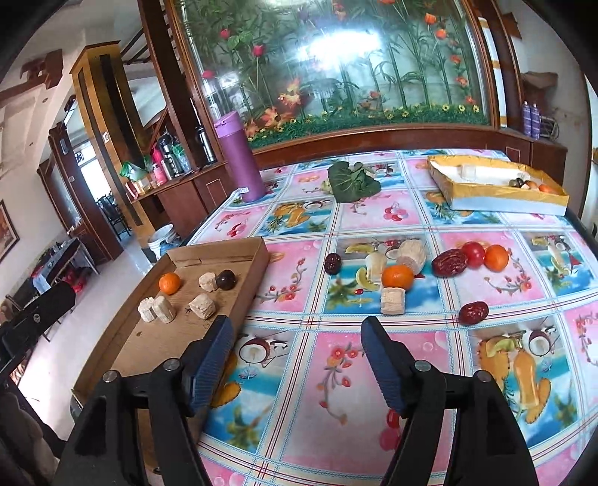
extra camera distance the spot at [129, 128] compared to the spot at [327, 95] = 400 millimeters
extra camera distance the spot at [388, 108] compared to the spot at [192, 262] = 659 millimeters
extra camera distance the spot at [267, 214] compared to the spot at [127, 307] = 175 millimeters
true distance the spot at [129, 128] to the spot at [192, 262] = 2164 millimeters
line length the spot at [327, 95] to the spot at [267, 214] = 1083 millimeters
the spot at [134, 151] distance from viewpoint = 1583 millimeters
